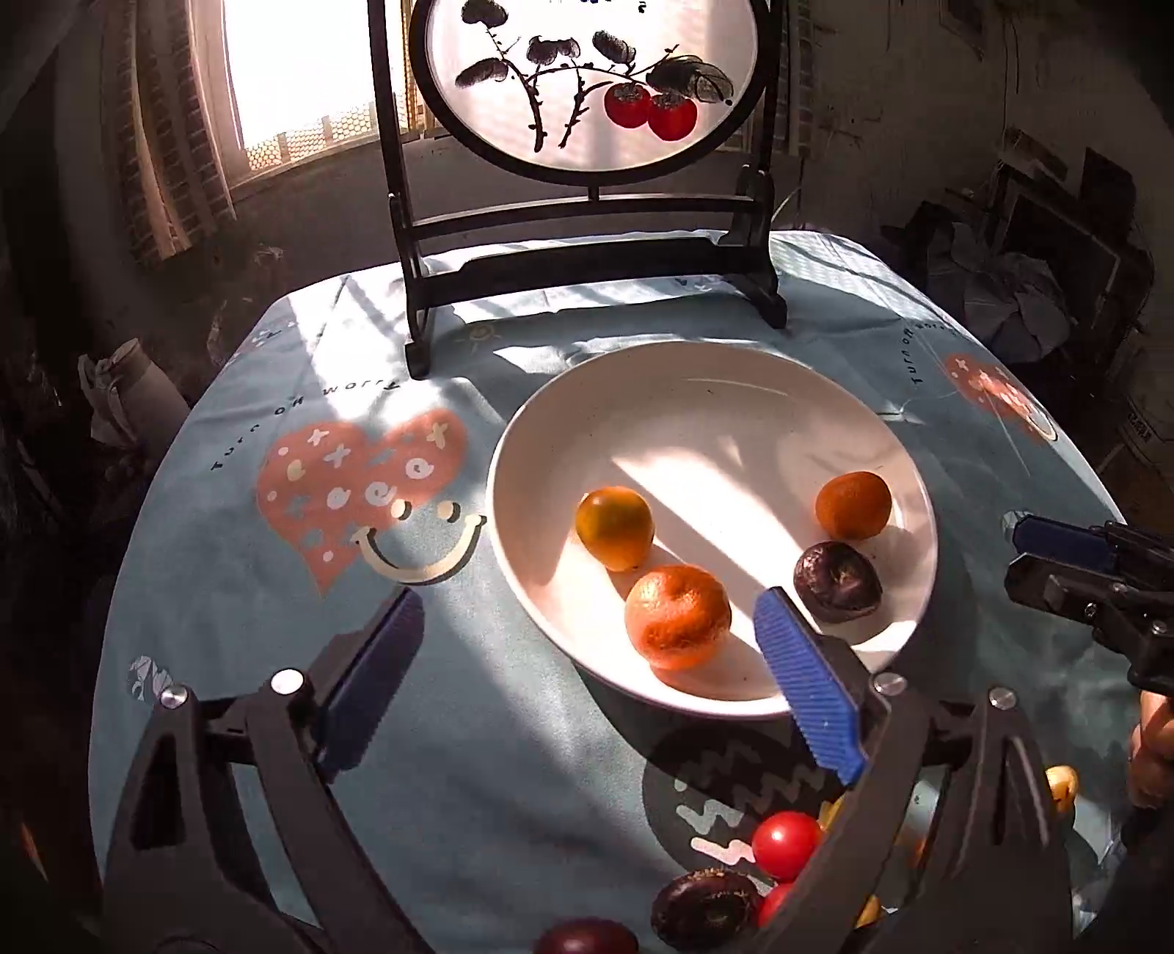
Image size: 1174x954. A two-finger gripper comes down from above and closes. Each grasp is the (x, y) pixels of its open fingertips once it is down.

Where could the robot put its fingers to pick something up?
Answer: [[555, 539], [671, 547]]

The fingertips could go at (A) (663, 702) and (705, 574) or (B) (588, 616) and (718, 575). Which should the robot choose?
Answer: B

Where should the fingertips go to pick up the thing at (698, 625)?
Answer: [[605, 597], [739, 658]]

